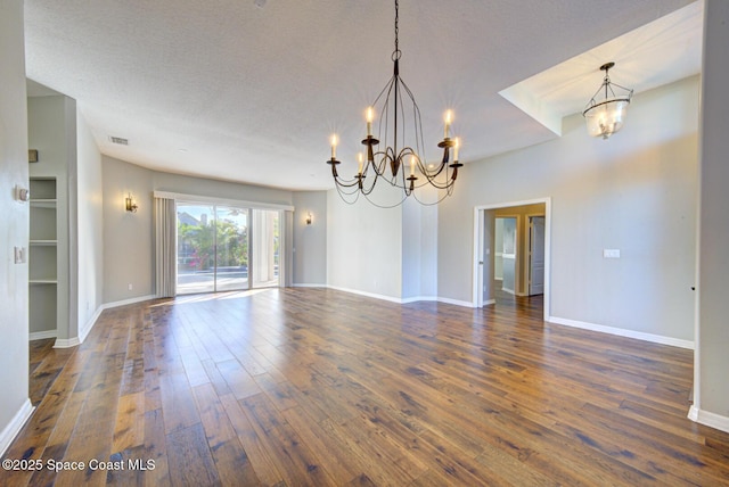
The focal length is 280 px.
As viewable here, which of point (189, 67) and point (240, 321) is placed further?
point (240, 321)

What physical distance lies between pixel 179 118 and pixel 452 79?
3268 millimetres

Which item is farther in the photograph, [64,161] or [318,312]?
[318,312]

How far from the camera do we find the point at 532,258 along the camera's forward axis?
689 centimetres

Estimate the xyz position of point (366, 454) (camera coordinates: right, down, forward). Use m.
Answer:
(0.01, 1.22, 1.64)

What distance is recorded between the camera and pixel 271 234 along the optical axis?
26.2ft

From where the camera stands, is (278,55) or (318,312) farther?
(318,312)

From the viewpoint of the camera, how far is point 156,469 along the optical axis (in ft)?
4.96

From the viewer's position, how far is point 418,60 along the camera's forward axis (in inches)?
95.0

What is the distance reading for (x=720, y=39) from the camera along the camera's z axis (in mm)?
1880

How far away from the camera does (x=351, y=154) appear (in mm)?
4781

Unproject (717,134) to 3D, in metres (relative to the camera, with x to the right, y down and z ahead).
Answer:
(2.34, -0.72, 1.89)

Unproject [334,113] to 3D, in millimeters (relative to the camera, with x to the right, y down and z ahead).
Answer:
(-355, -1534, 3348)

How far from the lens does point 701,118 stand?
1.97m

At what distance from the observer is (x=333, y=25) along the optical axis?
2.02 m

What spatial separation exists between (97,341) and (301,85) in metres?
3.85

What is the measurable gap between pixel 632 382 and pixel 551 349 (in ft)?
2.64

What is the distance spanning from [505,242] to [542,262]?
1022 millimetres

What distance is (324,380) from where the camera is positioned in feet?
8.32

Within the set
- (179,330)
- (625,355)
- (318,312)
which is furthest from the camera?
(318,312)

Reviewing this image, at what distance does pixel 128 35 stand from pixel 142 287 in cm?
531

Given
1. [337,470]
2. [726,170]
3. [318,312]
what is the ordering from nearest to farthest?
[337,470]
[726,170]
[318,312]

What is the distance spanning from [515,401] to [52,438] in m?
3.13
